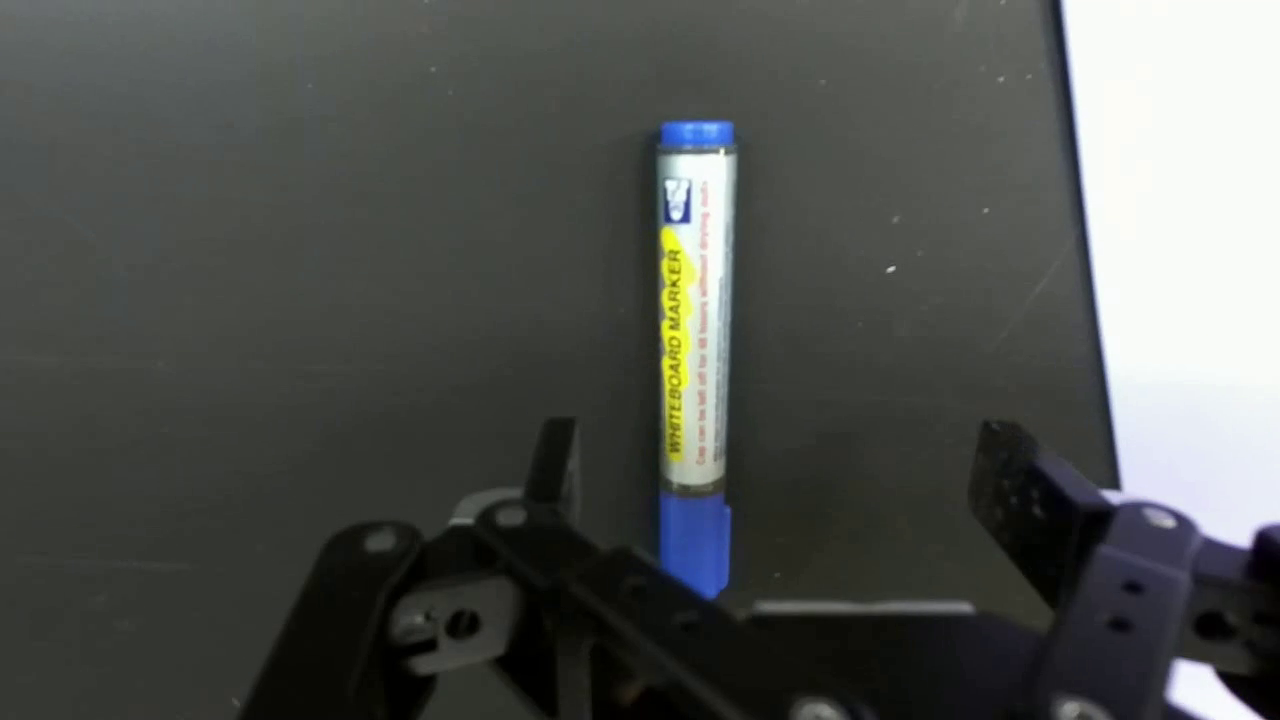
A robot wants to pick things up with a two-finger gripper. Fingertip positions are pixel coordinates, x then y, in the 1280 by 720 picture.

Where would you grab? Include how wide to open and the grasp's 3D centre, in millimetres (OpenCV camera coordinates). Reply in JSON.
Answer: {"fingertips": [[618, 378], [762, 370]], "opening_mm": 39, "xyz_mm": [13, 3, 197]}

